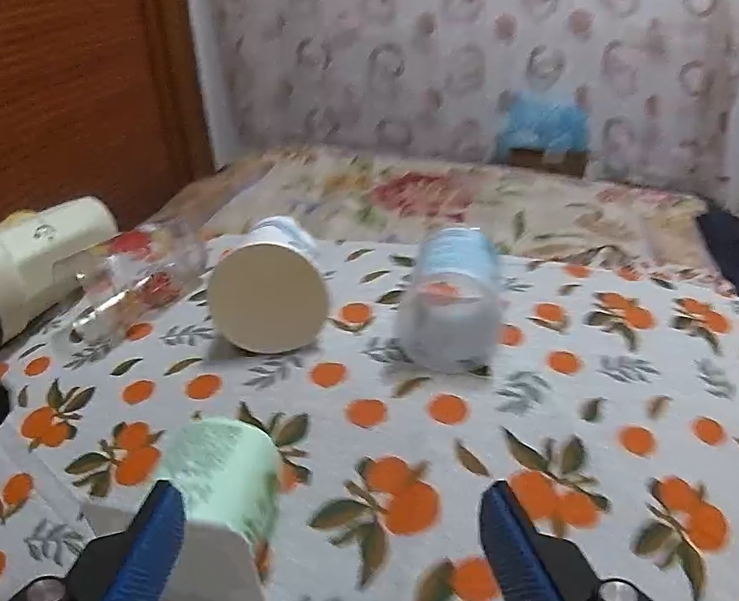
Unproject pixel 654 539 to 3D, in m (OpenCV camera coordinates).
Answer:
(0.127, 0.098, 0.179)

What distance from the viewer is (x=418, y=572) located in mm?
178

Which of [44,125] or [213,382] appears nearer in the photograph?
[213,382]

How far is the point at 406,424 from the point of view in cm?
24.8

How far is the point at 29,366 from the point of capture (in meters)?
0.305

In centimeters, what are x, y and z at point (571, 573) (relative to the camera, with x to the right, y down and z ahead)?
(3.8, 4.8, 7.8)

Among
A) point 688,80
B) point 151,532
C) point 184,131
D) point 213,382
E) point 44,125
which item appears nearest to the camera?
point 151,532

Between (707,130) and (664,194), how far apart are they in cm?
76.8

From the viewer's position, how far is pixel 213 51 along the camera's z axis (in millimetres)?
2126

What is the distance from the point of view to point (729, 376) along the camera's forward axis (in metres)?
0.261

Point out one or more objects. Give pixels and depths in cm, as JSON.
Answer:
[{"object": "bed", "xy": [625, 433], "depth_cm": 23.2}]

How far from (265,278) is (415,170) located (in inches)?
46.81

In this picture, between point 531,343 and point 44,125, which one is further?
point 44,125

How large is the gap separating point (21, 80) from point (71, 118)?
174 mm

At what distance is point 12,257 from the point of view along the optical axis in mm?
311

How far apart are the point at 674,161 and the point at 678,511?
2.053 meters

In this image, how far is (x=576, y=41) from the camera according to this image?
172.8 centimetres

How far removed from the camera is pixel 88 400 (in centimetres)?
27.3
